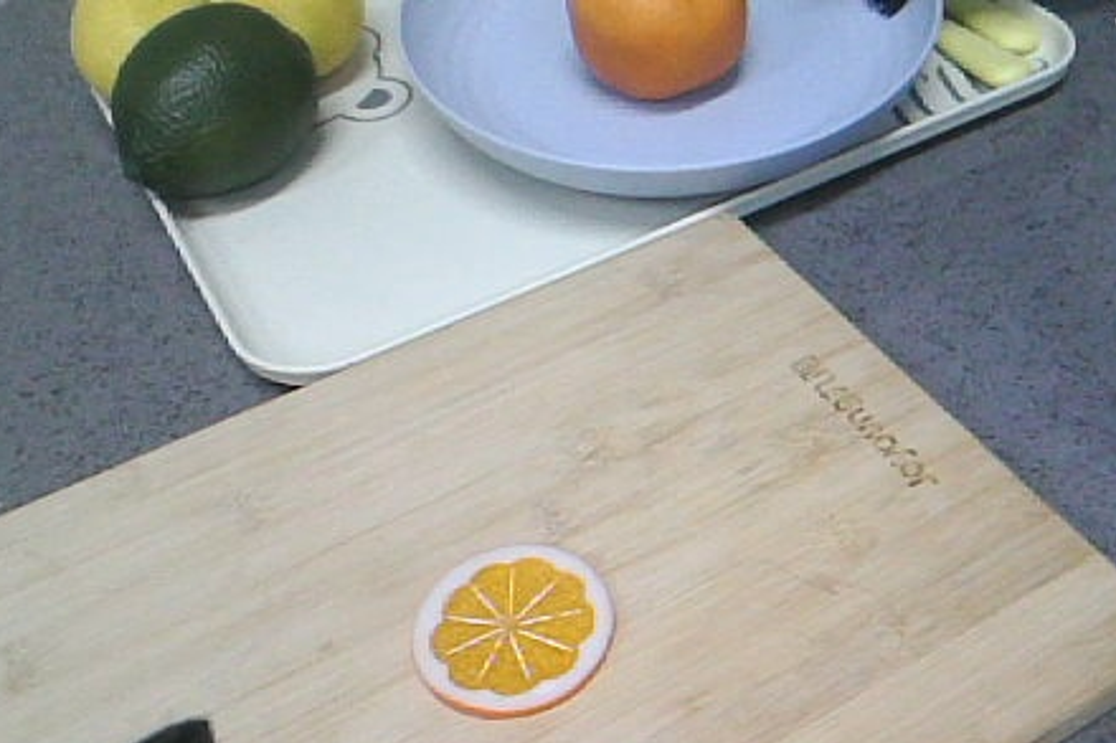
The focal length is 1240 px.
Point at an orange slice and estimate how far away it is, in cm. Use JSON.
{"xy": [518, 622], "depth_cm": 35.6}
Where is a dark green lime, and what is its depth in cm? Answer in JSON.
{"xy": [214, 102], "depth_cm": 47.9}
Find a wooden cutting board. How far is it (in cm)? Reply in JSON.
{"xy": [861, 622], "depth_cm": 35.5}
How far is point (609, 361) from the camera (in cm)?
43.0
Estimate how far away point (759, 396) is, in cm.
41.5
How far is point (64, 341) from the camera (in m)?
0.469
